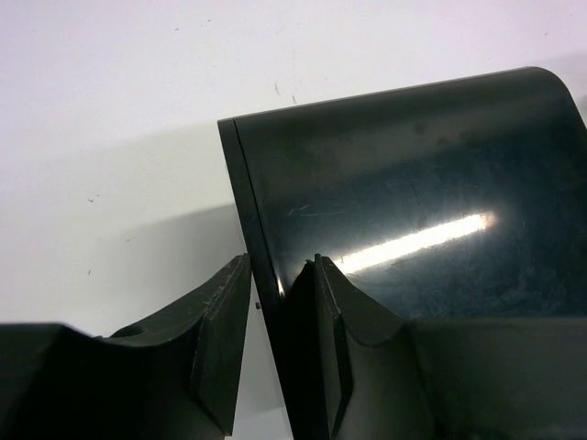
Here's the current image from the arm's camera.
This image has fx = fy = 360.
Q1. So how far away from us is the spot at 286,104 in this picture (mm)?
A1. 370 millimeters.

Q2. Compute the norm of the vector from the spot at 60,224 to the spot at 61,34. Give it in mm.
A2. 199 millimeters.

Q3. Which is farther away in this picture, the spot at 60,224 or the spot at 293,85?
A3. The spot at 293,85.

